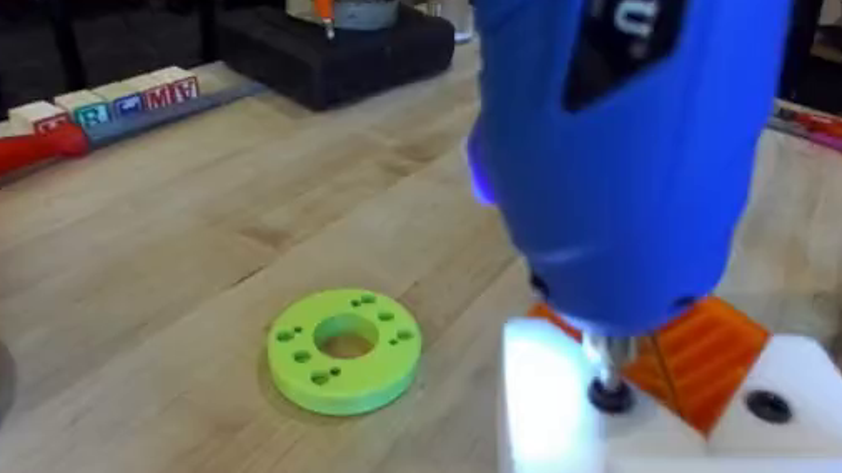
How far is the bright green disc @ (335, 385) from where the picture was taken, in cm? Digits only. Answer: 32.8
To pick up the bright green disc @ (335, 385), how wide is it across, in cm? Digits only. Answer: 8.5
